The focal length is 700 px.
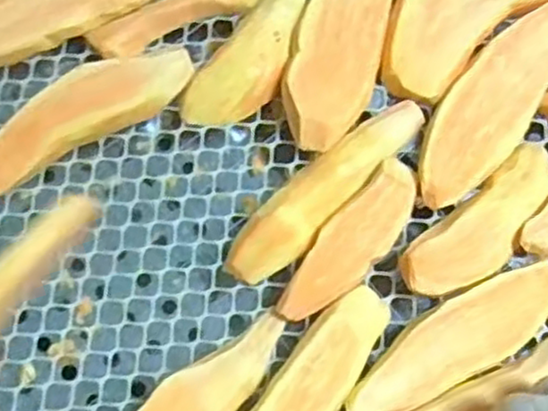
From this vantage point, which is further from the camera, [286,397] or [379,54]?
[379,54]

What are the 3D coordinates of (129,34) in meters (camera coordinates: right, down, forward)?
(-0.101, -0.121, 0.506)

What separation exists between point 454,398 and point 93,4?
14.26 inches

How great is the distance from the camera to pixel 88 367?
1.530ft

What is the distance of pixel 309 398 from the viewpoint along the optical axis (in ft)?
1.390

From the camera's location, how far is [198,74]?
19.63 inches

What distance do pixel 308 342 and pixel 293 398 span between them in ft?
0.116

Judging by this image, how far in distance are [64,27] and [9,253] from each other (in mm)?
185

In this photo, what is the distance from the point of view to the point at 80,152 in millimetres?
505

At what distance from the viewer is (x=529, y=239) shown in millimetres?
448

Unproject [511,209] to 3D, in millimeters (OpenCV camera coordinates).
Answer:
(159, 3, 458)

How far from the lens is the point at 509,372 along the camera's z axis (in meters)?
0.426

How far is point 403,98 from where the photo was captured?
19.28 inches

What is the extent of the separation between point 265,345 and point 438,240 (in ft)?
0.428

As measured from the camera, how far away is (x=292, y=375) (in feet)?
1.402

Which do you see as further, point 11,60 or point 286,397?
point 11,60

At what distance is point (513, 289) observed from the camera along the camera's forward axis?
434 millimetres

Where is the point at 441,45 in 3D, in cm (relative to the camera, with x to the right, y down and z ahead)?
(11.7, -11.2, 48.6)

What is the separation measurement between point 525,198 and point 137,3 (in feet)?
1.006

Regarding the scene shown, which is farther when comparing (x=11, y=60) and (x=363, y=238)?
(x=11, y=60)

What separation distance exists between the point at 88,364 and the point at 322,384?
0.511 ft
